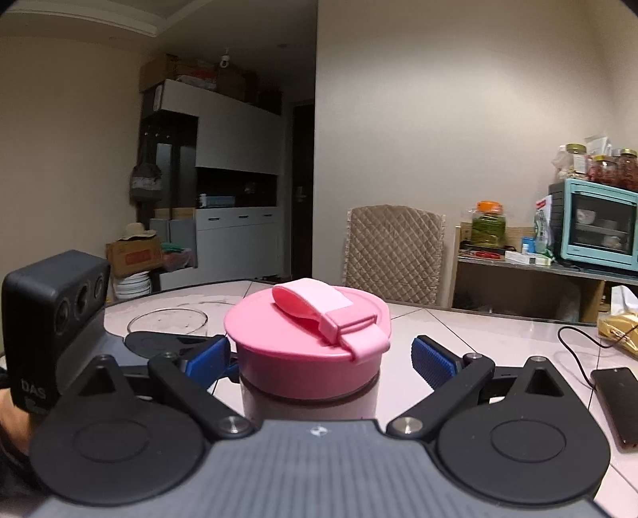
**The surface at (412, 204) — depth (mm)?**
1293 millimeters

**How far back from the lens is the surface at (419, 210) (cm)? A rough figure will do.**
117 centimeters

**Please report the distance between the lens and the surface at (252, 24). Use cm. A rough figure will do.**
164 centimeters

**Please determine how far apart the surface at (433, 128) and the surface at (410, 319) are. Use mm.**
1048 millimeters

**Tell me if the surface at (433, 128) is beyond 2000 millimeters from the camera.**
Nope

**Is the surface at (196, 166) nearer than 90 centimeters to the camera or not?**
Nope

